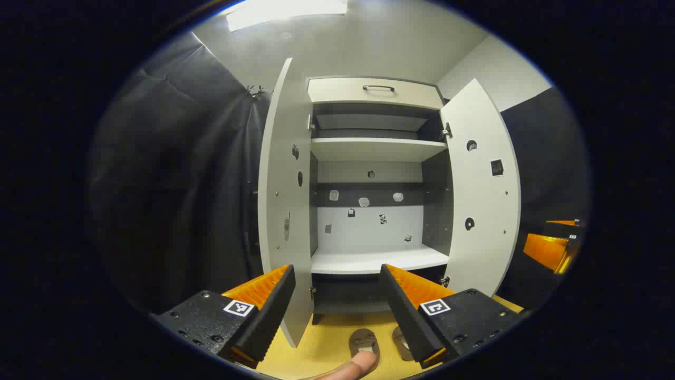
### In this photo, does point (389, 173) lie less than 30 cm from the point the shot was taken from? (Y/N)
N

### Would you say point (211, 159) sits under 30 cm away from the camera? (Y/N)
N

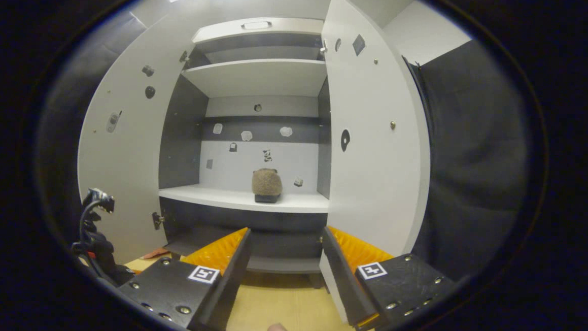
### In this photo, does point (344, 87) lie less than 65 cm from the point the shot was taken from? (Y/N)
Y

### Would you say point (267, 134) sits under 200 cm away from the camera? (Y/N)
Y

